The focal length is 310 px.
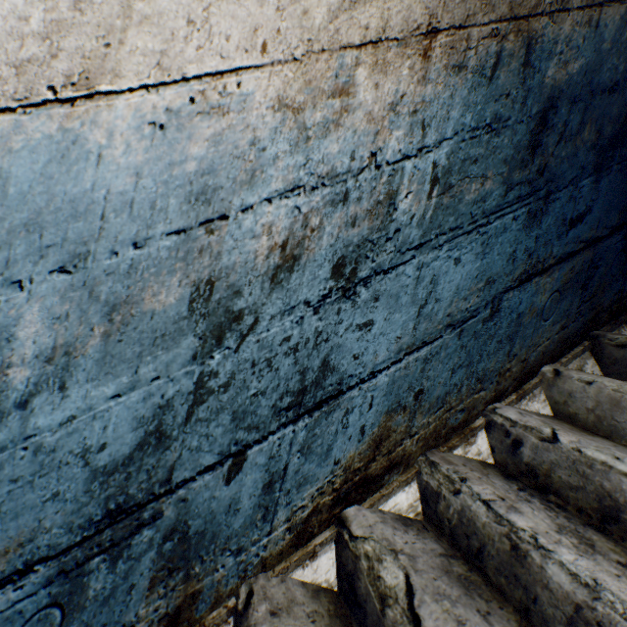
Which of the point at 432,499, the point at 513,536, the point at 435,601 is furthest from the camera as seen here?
the point at 432,499

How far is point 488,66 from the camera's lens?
927mm

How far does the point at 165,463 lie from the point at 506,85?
1420 millimetres

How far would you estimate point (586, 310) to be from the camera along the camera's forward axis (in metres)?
1.27

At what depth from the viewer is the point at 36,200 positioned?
1.87ft

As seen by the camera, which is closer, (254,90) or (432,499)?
(254,90)

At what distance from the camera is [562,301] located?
1200mm

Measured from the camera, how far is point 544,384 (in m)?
1.17

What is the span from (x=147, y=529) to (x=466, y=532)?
78 centimetres

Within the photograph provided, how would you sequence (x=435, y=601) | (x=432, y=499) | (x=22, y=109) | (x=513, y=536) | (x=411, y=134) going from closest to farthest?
1. (x=22, y=109)
2. (x=435, y=601)
3. (x=513, y=536)
4. (x=411, y=134)
5. (x=432, y=499)

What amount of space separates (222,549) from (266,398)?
40 cm

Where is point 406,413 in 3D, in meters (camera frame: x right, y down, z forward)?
(0.29, 0.31, 0.97)

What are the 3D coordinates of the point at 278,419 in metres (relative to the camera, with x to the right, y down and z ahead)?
(-0.09, 0.27, 0.81)

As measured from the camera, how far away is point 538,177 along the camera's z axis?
1066 millimetres

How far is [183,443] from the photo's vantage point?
28.4 inches

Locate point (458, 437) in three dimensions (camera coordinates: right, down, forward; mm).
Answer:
(484, 415, 1051)

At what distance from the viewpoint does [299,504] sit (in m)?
0.86

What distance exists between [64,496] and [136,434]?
0.57 ft

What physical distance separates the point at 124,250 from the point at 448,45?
100cm

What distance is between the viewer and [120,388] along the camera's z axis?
66 centimetres

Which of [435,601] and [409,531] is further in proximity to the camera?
[409,531]

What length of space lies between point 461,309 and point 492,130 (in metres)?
0.55
